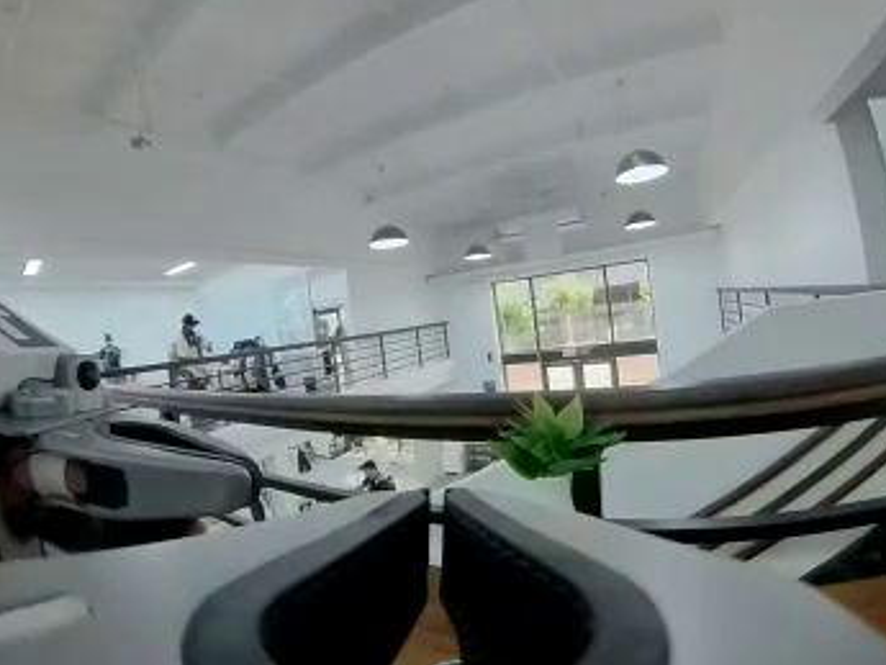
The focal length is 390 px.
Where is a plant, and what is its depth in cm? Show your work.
Pixel: (548, 440)
Opposite edges: (524, 413), (590, 470)
Size in the image = √((590 − 524)² + (470 − 413)²) = 87 px
Physical size ≈ 11.8 cm
Distance from the camera = focal length × physical size ÷ size in the image = 390 × 11.8 ÷ 87 = 52.9 cm
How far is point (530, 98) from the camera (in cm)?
436.5
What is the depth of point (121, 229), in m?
3.914
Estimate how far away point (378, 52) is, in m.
3.444
